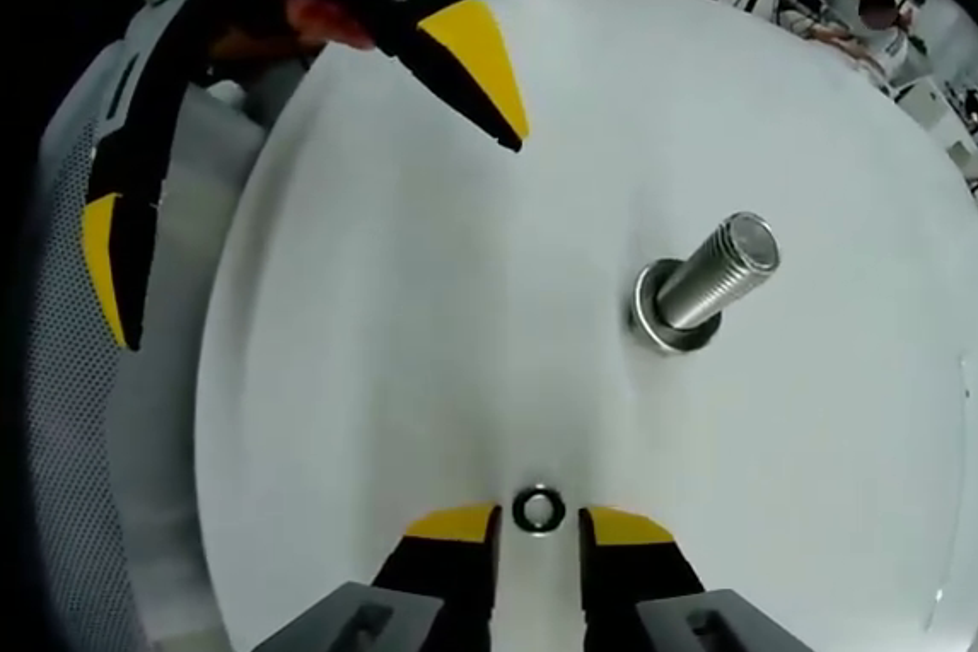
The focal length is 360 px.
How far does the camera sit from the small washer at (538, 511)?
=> Estimated at 12.5 centimeters.
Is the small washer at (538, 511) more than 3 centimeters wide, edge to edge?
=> no
